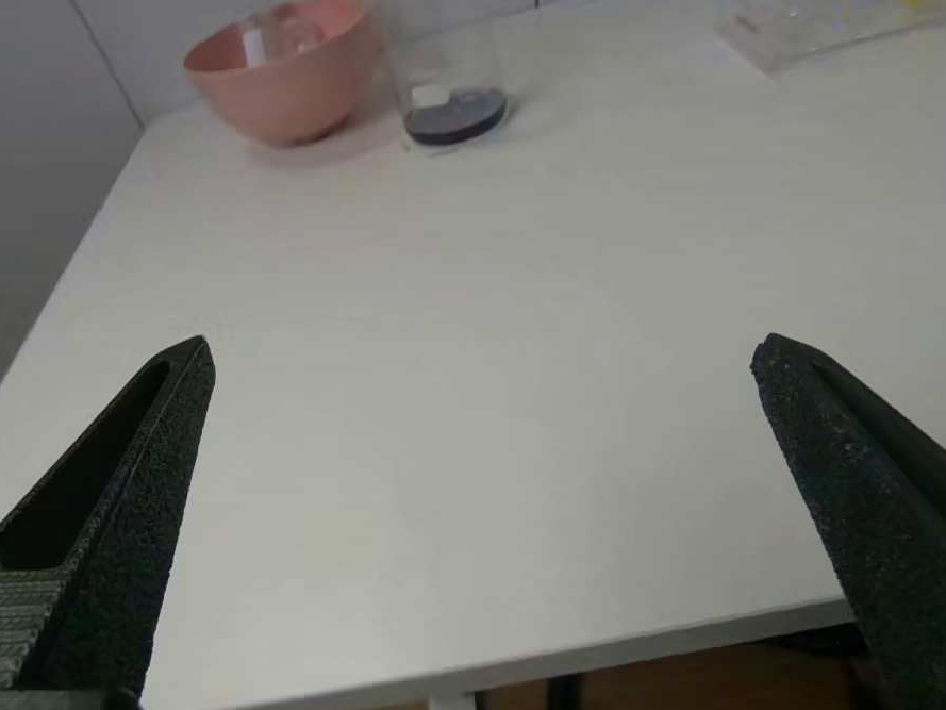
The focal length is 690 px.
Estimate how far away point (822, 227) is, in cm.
32.1
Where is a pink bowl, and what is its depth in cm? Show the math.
Pixel: (286, 99)
Endpoints: (210, 105), (379, 42)
Apparent size = sqrt((379 - 210)**2 + (105 - 42)**2) = 180 px
Physical size ~ 13.1 cm
Distance = focal length * physical size / apparent size = 690 * 13.1 / 180 = 50.2 cm
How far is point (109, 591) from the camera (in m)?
0.080
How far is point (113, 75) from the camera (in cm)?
65.1
